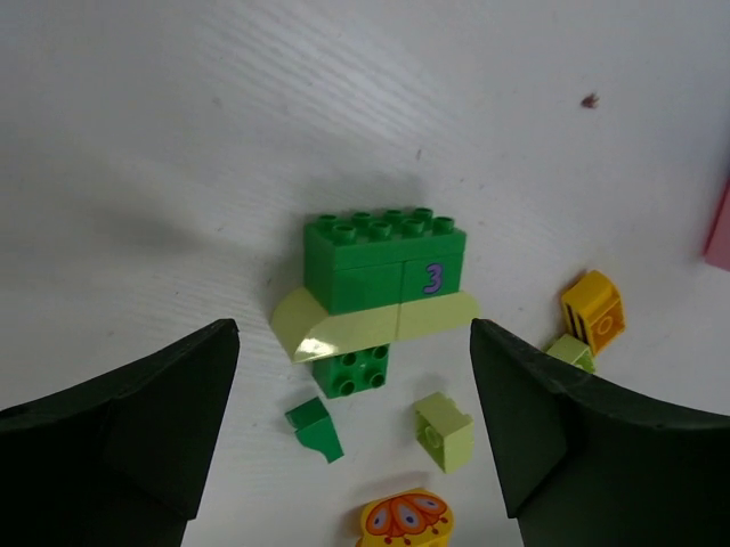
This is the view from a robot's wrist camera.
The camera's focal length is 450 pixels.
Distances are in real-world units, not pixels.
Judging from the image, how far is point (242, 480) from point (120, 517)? Just about 6.2 inches.
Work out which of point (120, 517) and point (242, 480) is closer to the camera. point (120, 517)
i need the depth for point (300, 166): It's about 7.1 inches away.
